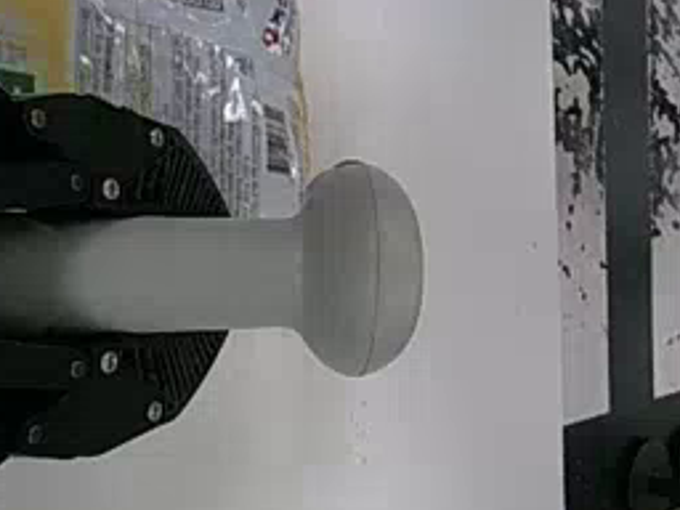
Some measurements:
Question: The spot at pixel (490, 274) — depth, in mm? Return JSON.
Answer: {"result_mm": 439}

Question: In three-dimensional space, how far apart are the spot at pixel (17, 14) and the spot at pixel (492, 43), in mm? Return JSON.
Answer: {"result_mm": 343}

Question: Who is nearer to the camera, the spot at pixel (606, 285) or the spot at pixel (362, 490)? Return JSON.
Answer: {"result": "spot at pixel (362, 490)"}

